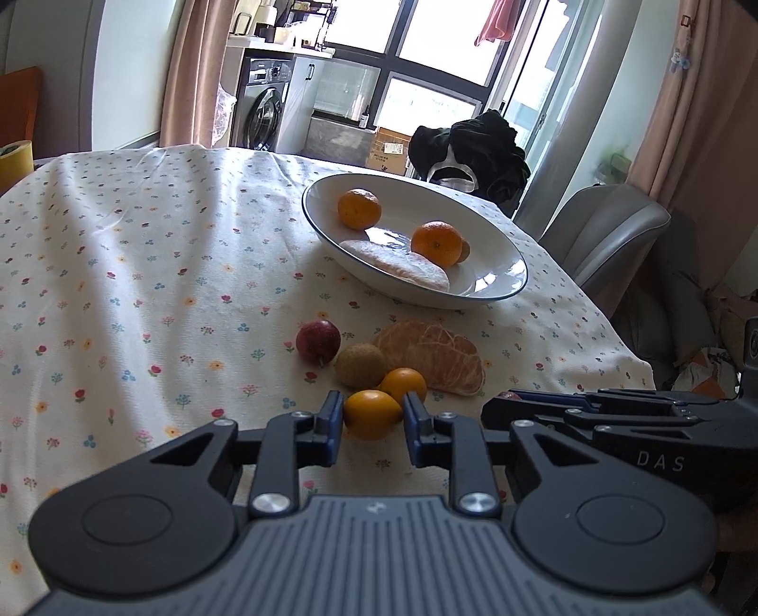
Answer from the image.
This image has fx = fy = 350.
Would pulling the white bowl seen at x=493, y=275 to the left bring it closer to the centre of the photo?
Yes
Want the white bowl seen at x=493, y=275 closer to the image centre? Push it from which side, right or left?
Right
